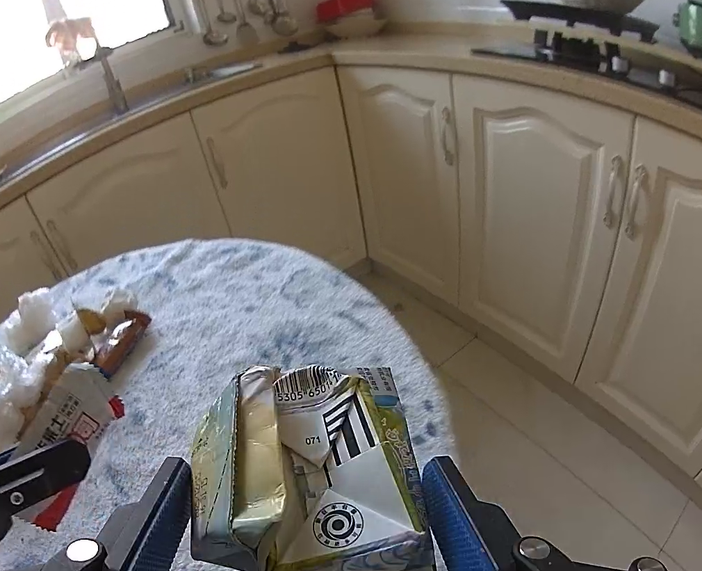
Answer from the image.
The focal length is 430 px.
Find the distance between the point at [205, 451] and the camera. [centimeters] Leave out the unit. 10.4
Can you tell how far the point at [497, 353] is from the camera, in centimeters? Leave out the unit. 111.3
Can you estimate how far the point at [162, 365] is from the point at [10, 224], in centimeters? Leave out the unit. 73.6
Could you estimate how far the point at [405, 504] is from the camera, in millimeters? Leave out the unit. 86
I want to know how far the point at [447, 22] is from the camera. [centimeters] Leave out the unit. 126.1
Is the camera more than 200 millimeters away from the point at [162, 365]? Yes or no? Yes
